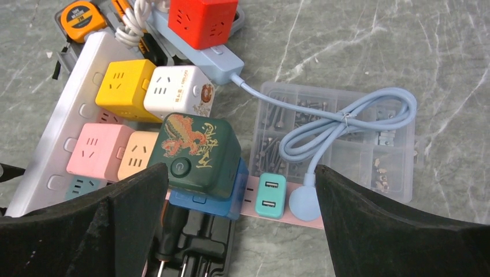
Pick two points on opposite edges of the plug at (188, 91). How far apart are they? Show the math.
True span: about 7.6 cm
Opposite edges: (146, 93), (214, 91)
Apparent span = sqrt((214 - 146)^2 + (93 - 91)^2) = 68 px
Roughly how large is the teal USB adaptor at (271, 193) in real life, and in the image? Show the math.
True span: about 4.1 cm
Opposite edges: (268, 217), (274, 173)
Apparent span = sqrt((274 - 268)^2 + (217 - 173)^2) = 44 px
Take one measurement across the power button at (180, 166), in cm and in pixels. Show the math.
True span: about 1.5 cm
Opposite edges: (180, 157), (180, 177)
Apparent span = 177 - 157 = 20 px
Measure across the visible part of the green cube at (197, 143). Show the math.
True span: about 5.8 cm
Opposite edges: (187, 191), (203, 117)
Apparent span = sqrt((203 - 187)^2 + (191 - 117)^2) = 76 px
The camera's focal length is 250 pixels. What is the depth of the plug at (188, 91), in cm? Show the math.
Depth = focal length * true span / apparent span = 250 * 7.6 / 68 = 27.9 cm
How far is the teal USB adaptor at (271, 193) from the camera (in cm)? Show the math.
Depth = focal length * true span / apparent span = 250 * 4.1 / 44 = 23.3 cm
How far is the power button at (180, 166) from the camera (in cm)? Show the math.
Depth = focal length * true span / apparent span = 250 * 1.5 / 20 = 18.8 cm
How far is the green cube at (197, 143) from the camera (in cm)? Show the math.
Depth = focal length * true span / apparent span = 250 * 5.8 / 76 = 19.1 cm
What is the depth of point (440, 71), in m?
0.369
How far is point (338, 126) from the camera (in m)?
0.292
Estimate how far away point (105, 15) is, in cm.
41.3
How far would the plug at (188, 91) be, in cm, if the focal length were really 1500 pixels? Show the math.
Depth = focal length * true span / apparent span = 1500 * 7.6 / 68 = 167.6 cm
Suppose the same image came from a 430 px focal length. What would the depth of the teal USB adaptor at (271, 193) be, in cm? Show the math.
Depth = focal length * true span / apparent span = 430 * 4.1 / 44 = 40.1 cm
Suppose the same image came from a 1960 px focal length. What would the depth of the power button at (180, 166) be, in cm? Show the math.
Depth = focal length * true span / apparent span = 1960 * 1.5 / 20 = 147.0 cm
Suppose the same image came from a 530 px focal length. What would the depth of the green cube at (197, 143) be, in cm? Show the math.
Depth = focal length * true span / apparent span = 530 * 5.8 / 76 = 40.4 cm
